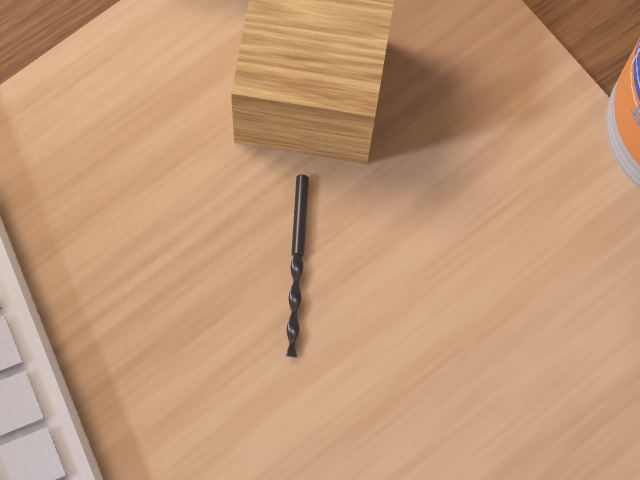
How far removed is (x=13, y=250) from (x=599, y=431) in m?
0.196

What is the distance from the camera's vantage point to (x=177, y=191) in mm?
551

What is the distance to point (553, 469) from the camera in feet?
1.735

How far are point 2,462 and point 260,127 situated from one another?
0.435ft

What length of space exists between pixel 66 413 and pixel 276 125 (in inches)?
4.41

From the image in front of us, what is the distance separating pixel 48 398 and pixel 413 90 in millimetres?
159

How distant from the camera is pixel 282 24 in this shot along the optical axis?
52.1 centimetres

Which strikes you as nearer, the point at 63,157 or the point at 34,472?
the point at 34,472

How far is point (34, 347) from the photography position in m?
0.521

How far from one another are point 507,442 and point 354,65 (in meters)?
0.128

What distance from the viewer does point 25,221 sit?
547mm

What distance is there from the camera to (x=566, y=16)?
1.887 feet

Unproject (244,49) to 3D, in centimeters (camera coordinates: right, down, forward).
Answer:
(-2.3, -5.9, 51.8)

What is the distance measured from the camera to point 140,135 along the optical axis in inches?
21.91

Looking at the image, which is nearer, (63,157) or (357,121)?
(357,121)

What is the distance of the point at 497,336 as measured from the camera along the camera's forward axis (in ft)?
1.773

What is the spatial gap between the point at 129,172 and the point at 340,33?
3.43 inches

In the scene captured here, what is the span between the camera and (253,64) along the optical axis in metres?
0.517

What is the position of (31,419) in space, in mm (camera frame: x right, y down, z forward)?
(-88, 55, 511)

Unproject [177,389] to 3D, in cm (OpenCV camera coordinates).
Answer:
(-4.5, 4.8, 53.3)

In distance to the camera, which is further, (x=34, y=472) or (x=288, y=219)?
(x=288, y=219)
